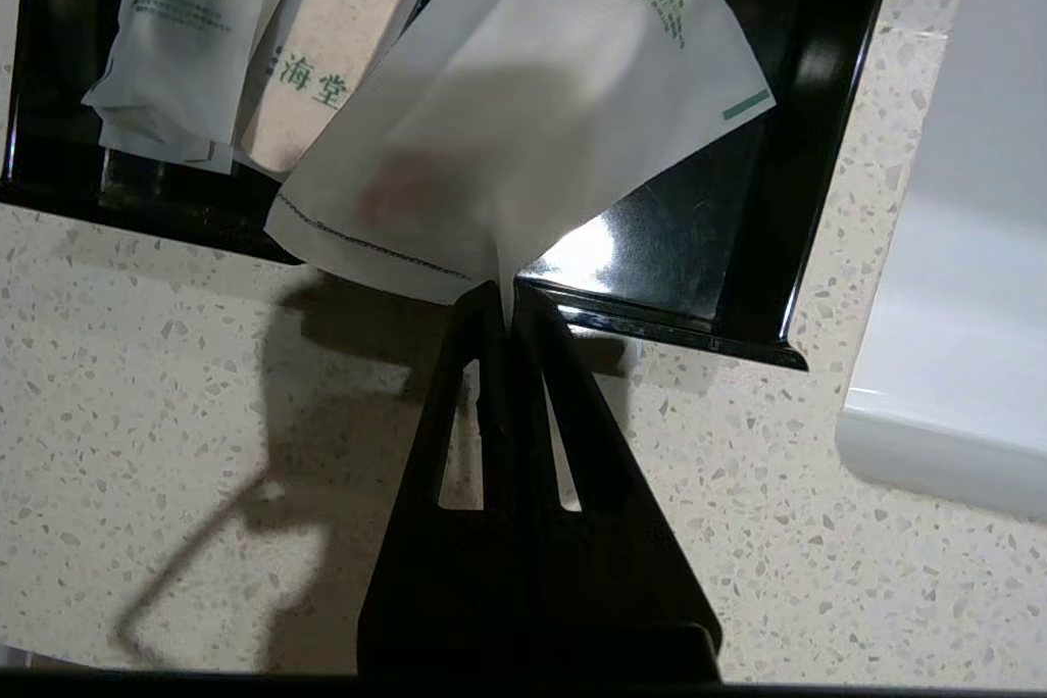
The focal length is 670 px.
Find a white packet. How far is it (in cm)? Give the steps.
Position in the image: (164, 94)
Opposite edges: (117, 36), (246, 65)
Size in the image = √((246 − 117)² + (65 − 36)²) = 132 px
Real size ≈ 3.1 cm
Distance = focal length × real size ÷ size in the image = 670 × 3.1 ÷ 132 = 15.7 cm
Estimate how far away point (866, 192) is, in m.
0.206
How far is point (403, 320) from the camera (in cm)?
21.6
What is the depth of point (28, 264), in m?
0.222
